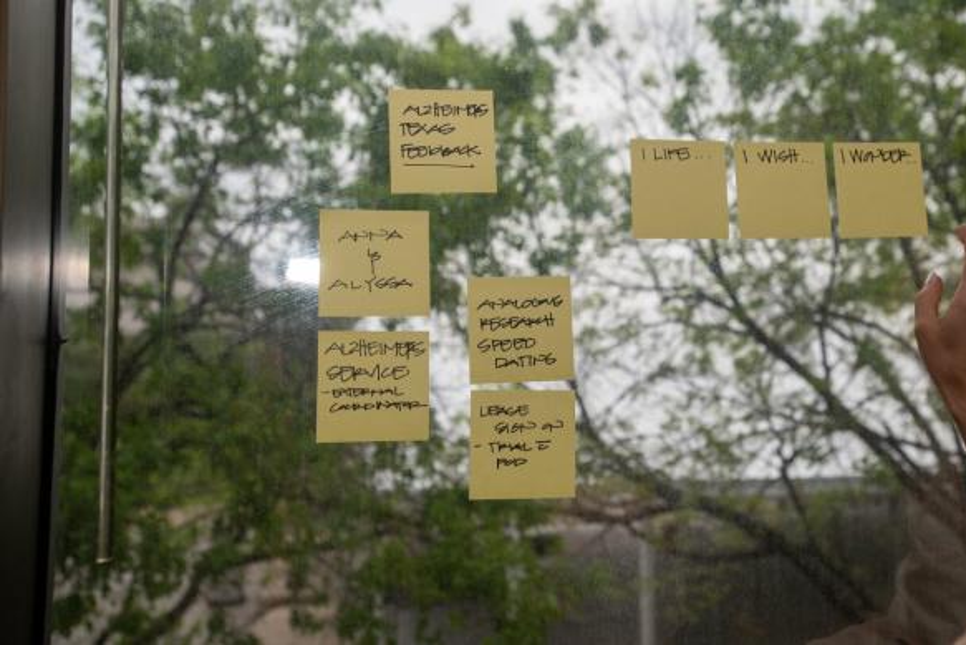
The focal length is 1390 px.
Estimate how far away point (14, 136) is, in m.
0.89
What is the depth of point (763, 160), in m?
0.99
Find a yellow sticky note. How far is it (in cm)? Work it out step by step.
Pixel: (373, 387)
Edges: (317, 405), (428, 368)
Size in the image = √((428 − 317)² + (405 − 368)²) = 117 px
Actual size ≈ 7.9 cm
Distance = focal length × actual size / size in the image = 1390 × 7.9 / 117 = 93.9 cm
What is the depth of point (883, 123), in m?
1.01
